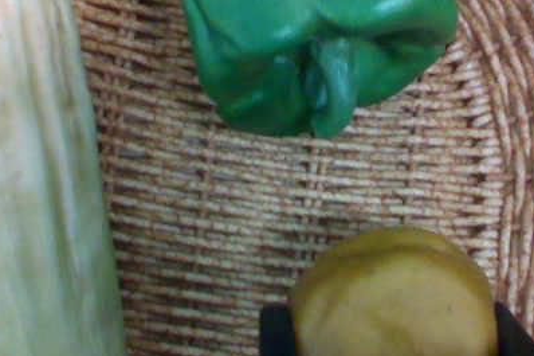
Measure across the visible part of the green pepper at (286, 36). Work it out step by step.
Physical size: about 6.1 cm
Edges: (191, 36), (452, 36)
Size in pixels = 452 - 191 = 261 px
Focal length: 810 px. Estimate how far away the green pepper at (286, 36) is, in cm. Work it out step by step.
Depth = focal length * physical size / size in pixels = 810 * 6.1 / 261 = 18.9 cm
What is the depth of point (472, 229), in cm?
23.0
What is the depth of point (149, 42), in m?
0.236
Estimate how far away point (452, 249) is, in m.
0.187
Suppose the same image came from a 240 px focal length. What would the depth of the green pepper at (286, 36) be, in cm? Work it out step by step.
Depth = focal length * physical size / size in pixels = 240 * 6.1 / 261 = 5.6 cm
